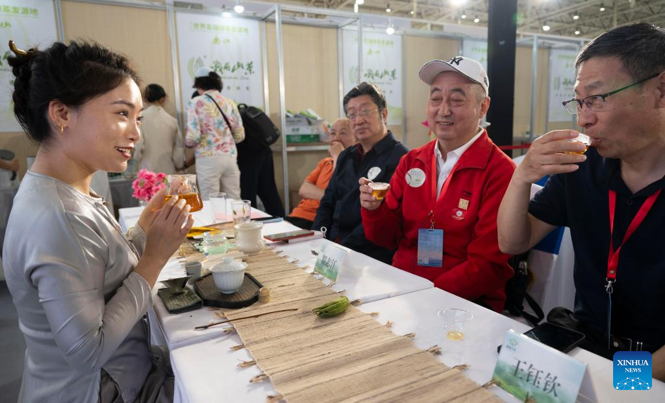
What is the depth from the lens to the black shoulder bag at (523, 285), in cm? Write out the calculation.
Opposite edges: (516, 255), (533, 326)
Physical span parallel to the image plane ≈ 31.8 cm
Span in the image = √((533 - 516)² + (326 - 255)²) = 73 px
Focal length ≈ 410 px
Distance from the camera = focal length · physical span / span in the image = 410 · 31.8 / 73 = 178.6 cm
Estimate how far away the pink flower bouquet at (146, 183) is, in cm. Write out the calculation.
Opposite edges: (131, 185), (165, 185)
Physical span parallel to the image plane ≈ 19.5 cm
Span in the image = 165 - 131 = 34 px
Distance from the camera = focal length · physical span / span in the image = 410 · 19.5 / 34 = 235.1 cm
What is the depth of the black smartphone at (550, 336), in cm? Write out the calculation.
Opposite edges: (523, 334), (584, 336)
Physical span parallel to the image plane ≈ 14.4 cm
Span in the image = √((584 - 523)² + (336 - 334)²) = 61 px
Distance from the camera = focal length · physical span / span in the image = 410 · 14.4 / 61 = 96.8 cm
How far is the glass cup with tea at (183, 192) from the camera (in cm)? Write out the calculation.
Opposite edges: (190, 174), (190, 212)
Physical span parallel to the image plane ≈ 13.4 cm
Span in the image = 212 - 174 = 38 px
Distance from the camera = focal length · physical span / span in the image = 410 · 13.4 / 38 = 144.6 cm
